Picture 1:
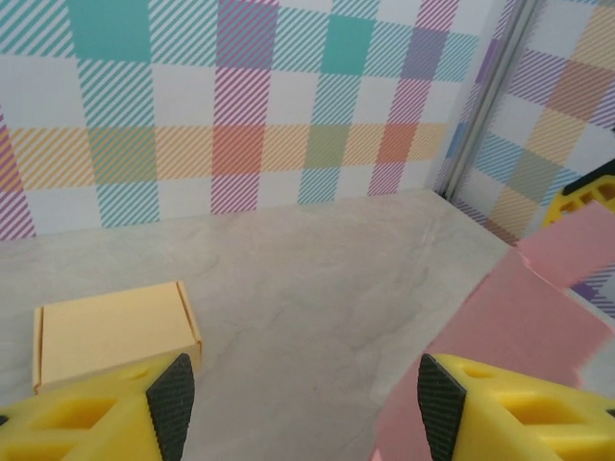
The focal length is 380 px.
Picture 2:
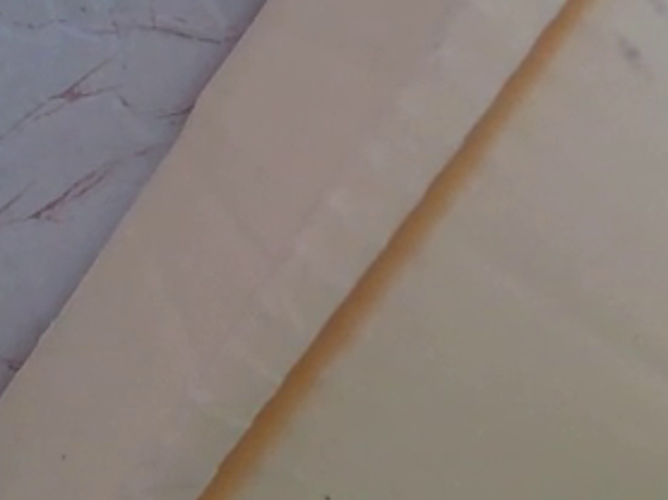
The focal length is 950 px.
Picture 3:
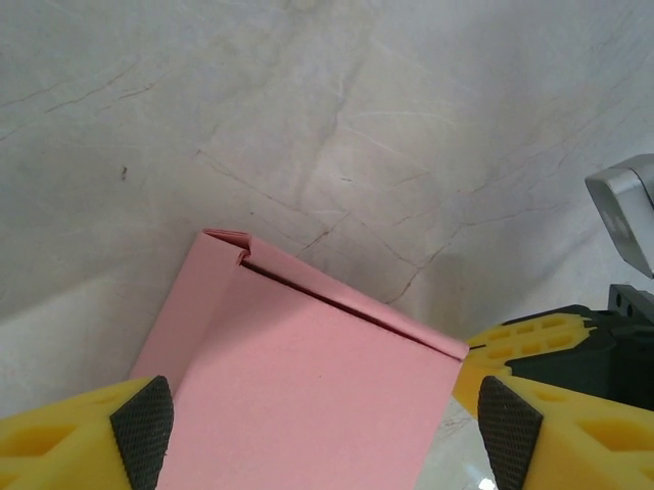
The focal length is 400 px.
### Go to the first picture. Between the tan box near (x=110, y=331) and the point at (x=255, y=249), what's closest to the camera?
The tan box near (x=110, y=331)

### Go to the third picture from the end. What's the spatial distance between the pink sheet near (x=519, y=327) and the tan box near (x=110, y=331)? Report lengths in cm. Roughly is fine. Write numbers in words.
Thirty-eight centimetres

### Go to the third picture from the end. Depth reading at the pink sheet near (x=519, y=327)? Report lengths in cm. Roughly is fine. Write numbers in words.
Fourteen centimetres

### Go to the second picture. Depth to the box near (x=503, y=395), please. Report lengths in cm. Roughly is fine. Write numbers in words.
Seven centimetres

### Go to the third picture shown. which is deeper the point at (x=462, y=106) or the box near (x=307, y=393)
The point at (x=462, y=106)

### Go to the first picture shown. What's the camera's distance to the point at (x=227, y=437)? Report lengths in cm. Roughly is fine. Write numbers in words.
Thirty-six centimetres

